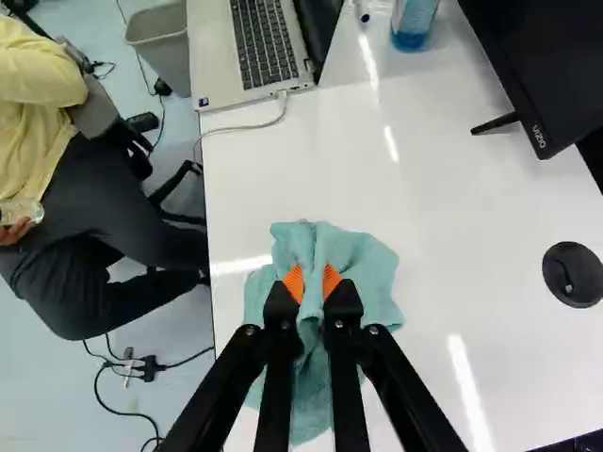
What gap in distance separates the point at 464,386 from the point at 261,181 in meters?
0.394

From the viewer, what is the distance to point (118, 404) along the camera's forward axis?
1.025 metres

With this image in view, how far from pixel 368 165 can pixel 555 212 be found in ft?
0.910

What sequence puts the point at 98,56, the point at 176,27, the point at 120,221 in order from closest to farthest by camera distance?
1. the point at 120,221
2. the point at 176,27
3. the point at 98,56

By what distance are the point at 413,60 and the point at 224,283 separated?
1.657 feet

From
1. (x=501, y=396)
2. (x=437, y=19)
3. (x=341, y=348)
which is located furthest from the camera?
(x=437, y=19)

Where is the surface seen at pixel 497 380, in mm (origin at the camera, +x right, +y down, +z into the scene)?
(230, 179, 270)

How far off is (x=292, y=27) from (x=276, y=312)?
0.539 m

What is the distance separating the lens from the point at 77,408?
1.036 metres

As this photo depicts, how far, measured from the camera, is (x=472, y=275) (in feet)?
1.002

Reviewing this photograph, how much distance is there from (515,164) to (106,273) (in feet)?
3.372

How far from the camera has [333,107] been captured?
393 millimetres

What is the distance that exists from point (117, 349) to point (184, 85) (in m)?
1.497

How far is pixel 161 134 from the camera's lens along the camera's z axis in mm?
1375

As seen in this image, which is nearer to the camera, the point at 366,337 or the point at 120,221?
the point at 366,337

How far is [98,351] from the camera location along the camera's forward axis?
1094 mm

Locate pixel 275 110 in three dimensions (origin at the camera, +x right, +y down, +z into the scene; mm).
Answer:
(-61, -221, 400)

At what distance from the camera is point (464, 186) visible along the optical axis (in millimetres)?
338

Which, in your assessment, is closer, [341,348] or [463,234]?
[341,348]

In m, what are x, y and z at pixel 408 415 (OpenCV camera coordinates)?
(0.039, 0.072, 0.088)

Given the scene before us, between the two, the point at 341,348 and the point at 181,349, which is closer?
the point at 341,348

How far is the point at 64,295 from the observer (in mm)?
571

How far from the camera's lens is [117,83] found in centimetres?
151.9
